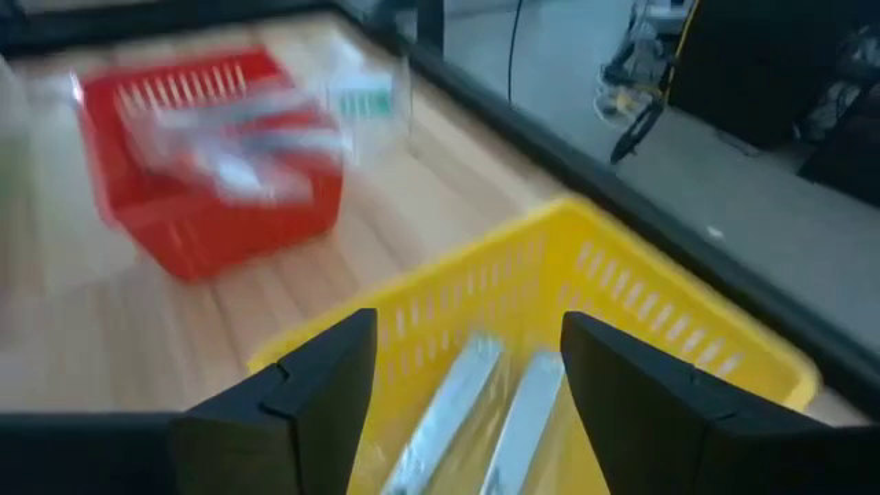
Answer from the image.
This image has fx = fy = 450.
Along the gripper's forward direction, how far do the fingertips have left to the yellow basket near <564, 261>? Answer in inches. 3.9 inches
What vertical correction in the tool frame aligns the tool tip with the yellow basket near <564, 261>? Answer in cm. down by 2.3 centimetres
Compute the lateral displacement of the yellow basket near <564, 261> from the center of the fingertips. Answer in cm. right by 4.9 centimetres
